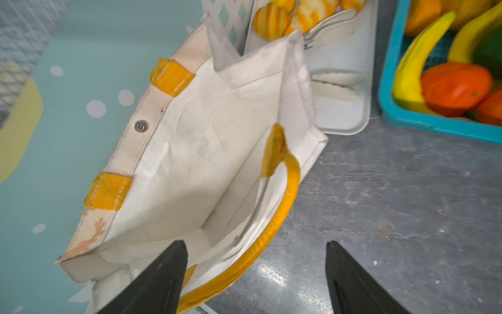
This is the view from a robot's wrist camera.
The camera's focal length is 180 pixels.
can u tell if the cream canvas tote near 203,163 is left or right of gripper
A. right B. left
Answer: B
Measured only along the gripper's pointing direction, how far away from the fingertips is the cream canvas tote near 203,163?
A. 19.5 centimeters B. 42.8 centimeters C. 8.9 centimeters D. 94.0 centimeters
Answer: A
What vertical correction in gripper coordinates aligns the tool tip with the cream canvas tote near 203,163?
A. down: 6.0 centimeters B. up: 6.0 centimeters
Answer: A
